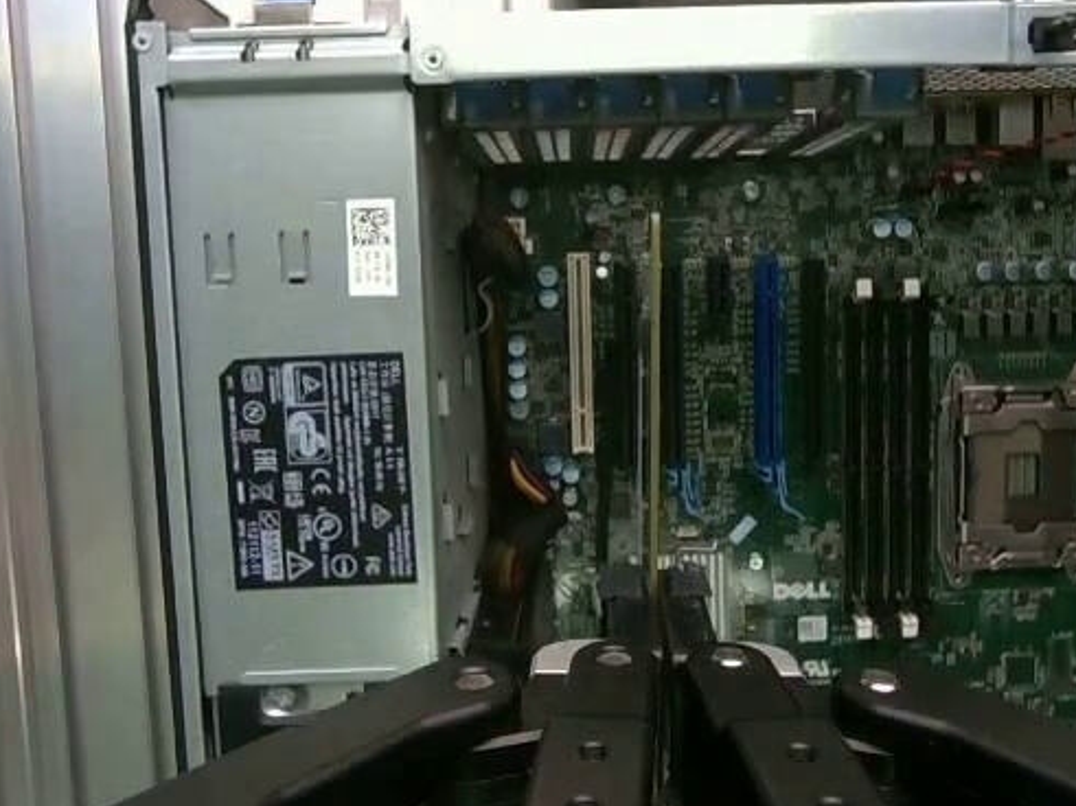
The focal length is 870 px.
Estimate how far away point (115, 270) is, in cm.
39.0
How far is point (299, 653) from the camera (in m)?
0.240
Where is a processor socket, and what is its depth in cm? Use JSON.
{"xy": [1022, 465], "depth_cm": 38.6}
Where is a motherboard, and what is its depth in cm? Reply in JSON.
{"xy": [886, 380], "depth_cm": 38.2}
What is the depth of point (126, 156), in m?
0.387
